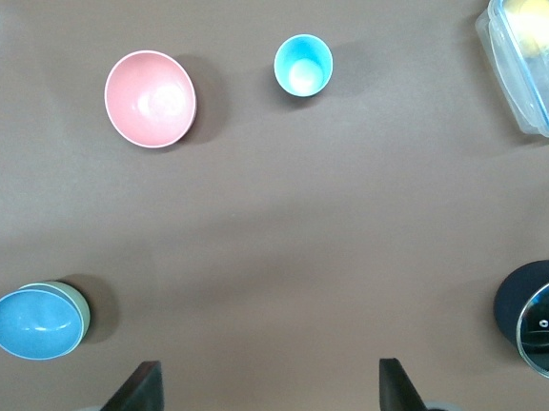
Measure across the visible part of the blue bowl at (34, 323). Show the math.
True size ≈ 12.2 cm
Edge pixels: (36, 289), (36, 360)
Apparent size = 360 - 289 = 71 px
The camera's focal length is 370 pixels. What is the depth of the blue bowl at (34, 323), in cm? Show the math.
Distance = focal length · true size / apparent size = 370 · 12.2 / 71 = 63.6 cm
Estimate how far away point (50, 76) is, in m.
0.578
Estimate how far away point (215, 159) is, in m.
0.590
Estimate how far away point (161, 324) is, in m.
0.662
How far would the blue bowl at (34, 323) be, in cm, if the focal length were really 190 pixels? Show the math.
Distance = focal length · true size / apparent size = 190 · 12.2 / 71 = 32.6 cm
